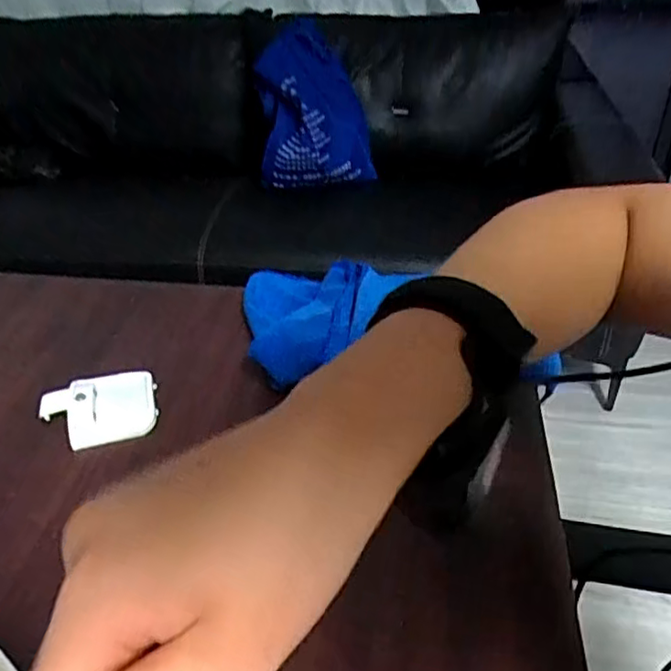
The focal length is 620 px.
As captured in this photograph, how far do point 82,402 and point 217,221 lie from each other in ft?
3.208

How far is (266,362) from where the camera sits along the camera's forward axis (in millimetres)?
463

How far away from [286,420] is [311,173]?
1387mm

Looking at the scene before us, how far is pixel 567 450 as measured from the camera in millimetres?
1323

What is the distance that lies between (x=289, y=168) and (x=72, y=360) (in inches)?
41.84

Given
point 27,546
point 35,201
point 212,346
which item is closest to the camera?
point 27,546

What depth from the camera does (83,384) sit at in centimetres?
47.8

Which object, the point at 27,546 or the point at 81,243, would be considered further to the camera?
the point at 81,243

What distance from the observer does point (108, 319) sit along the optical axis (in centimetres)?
57.0

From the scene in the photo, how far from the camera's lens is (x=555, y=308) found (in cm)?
31.4

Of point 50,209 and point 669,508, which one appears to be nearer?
point 669,508

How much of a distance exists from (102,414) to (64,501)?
73 millimetres

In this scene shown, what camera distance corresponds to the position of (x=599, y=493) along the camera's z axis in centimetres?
135.3

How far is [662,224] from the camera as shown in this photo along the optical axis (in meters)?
0.295

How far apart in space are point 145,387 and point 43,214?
5.138ft

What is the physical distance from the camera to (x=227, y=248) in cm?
141.2

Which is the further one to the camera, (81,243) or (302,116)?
(81,243)

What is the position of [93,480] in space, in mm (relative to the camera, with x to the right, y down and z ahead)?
(-165, 99, 417)

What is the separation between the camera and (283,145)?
1450 millimetres

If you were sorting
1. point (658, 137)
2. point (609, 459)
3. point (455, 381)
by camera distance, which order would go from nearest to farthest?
point (455, 381) < point (609, 459) < point (658, 137)

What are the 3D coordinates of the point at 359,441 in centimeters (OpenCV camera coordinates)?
(0.8, 3.5, 20.2)

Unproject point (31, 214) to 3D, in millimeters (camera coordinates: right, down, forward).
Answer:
(-889, -353, 1800)

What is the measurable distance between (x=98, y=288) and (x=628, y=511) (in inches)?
48.24
